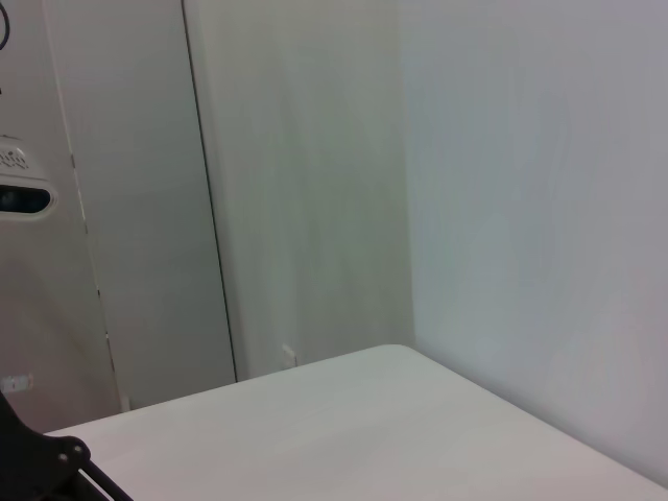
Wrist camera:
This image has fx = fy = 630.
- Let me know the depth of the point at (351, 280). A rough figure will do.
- About 47 inches.
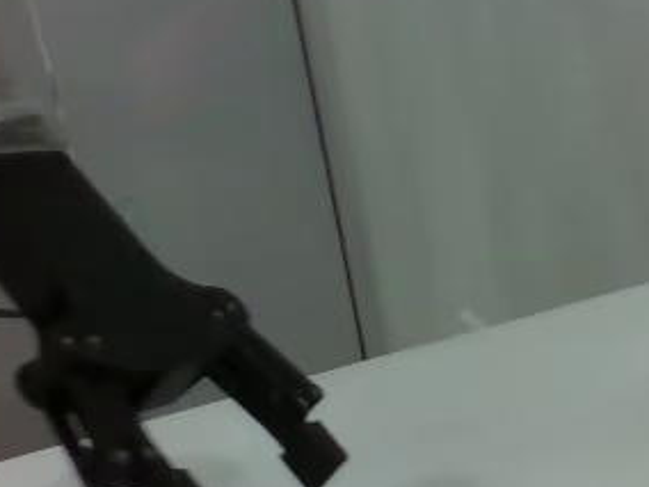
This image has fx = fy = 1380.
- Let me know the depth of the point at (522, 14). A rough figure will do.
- About 53 inches.
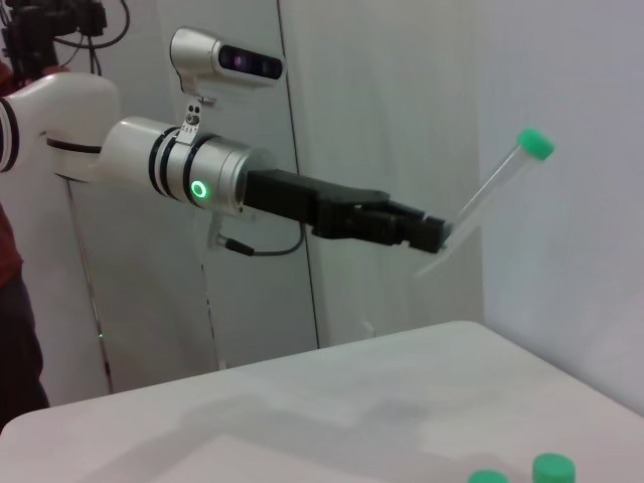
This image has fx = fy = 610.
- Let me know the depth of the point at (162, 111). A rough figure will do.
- About 79 inches.
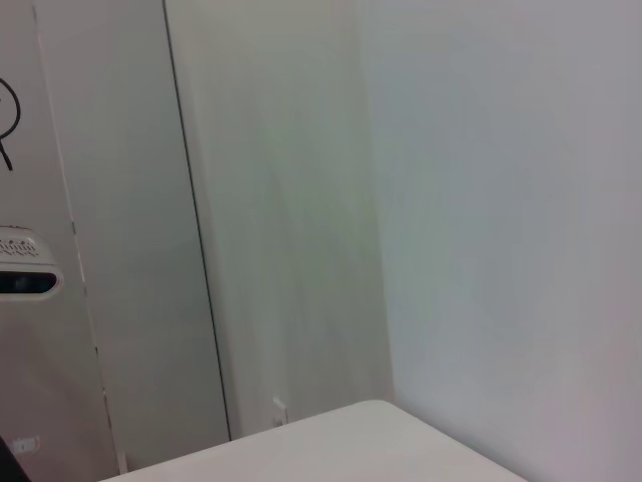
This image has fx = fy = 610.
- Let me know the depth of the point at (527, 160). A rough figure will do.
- About 21 inches.
